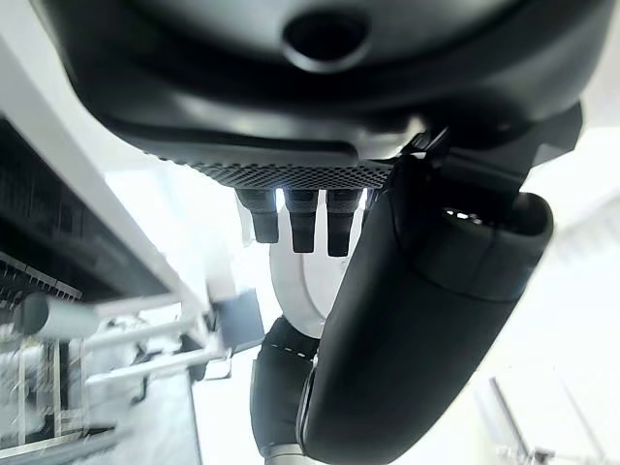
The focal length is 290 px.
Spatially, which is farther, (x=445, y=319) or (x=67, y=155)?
(x=67, y=155)

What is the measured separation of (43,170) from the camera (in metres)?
0.333

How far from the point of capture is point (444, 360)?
63 mm

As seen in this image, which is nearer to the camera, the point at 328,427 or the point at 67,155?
the point at 328,427

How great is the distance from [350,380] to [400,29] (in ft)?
0.231

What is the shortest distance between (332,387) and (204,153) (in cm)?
6.5

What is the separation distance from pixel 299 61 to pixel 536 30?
1.27 inches

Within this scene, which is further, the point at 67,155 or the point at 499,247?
the point at 67,155

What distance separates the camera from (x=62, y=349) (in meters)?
0.644

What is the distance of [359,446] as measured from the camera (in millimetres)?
80

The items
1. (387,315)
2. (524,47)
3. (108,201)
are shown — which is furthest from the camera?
(108,201)

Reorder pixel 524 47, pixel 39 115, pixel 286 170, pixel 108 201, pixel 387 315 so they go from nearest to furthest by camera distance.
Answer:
pixel 524 47
pixel 387 315
pixel 286 170
pixel 39 115
pixel 108 201

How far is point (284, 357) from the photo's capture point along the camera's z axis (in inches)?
12.12

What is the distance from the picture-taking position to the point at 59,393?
59.4 centimetres

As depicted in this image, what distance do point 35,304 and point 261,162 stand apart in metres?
0.697

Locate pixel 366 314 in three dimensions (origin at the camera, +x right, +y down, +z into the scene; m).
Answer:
(0.010, 0.016, 0.066)

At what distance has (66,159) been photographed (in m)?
0.313

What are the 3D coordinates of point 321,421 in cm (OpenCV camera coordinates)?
(-0.1, 5.0, 8.3)

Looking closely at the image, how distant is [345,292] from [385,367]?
0.020 m

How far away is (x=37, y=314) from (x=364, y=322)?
694mm

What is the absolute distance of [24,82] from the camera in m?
0.227

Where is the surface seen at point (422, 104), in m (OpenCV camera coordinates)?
(0.016, -0.023, 0.048)

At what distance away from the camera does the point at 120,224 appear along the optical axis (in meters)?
0.443
